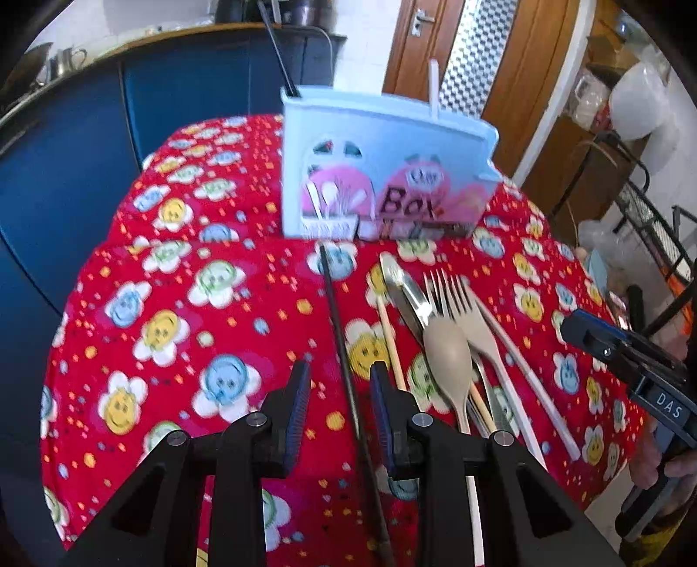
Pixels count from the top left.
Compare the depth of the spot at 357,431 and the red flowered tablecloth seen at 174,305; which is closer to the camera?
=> the spot at 357,431
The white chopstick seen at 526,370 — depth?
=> 15.9cm
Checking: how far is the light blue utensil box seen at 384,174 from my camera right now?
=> 17.0cm
